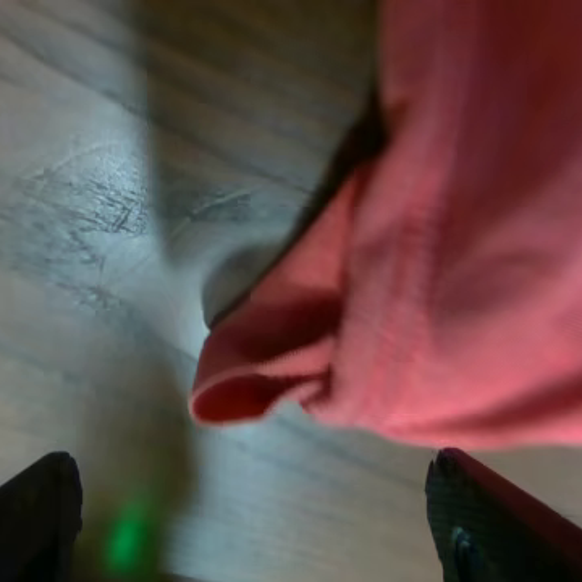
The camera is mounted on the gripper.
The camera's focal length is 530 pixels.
Q1. Must the jaws be moved left so they line up with the red cloth at (511, 299)?
A1. nope

Q2. tcp to the red cloth at (511, 299) along the approach axis, how far
A2. 0.023 m

